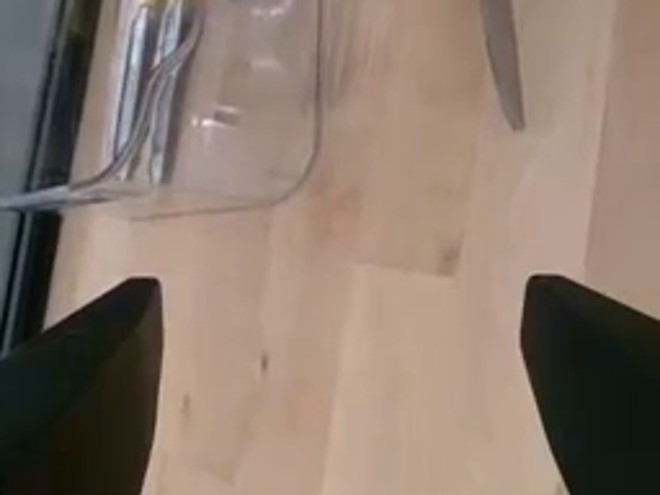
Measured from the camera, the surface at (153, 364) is 4 in away.
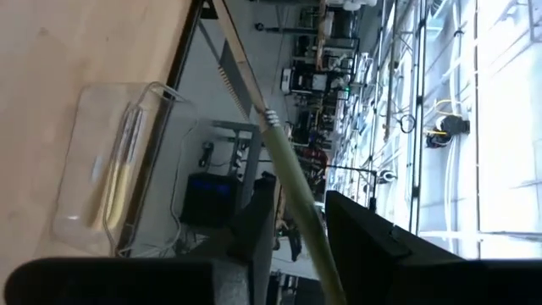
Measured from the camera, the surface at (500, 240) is 103 in away.
